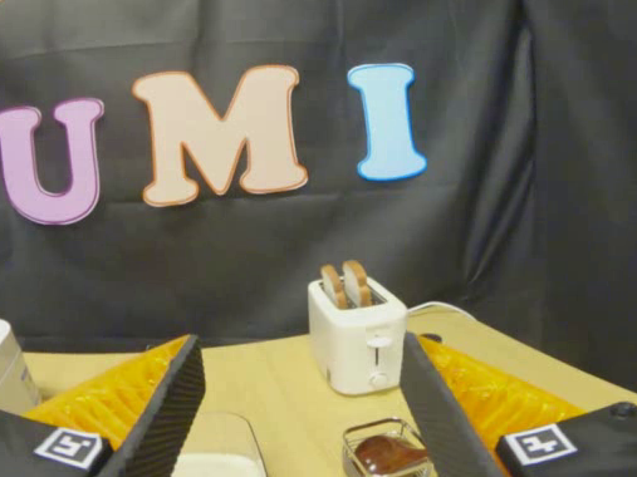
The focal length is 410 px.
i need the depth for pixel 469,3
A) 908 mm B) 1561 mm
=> A)
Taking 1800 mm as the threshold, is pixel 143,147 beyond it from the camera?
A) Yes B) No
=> B)
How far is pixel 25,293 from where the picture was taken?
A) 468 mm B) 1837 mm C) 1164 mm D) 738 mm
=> D)
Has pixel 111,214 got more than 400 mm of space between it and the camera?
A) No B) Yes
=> B)
